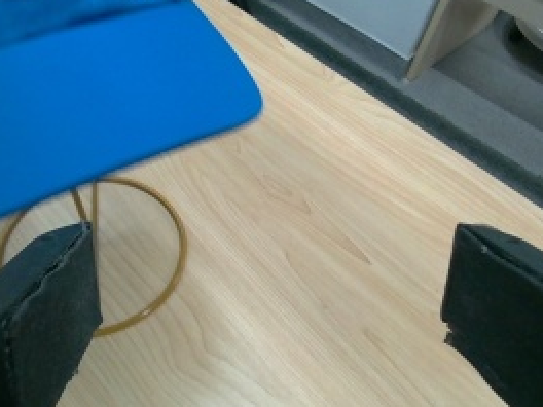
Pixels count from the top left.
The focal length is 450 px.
3D dist the surface at <241, 360> to the surface at <350, 35> - 59.7 inches
depth reading for the surface at <179, 89> - 6.2 inches
dist the surface at <179, 89> to the surface at <262, 319> - 9.3 inches
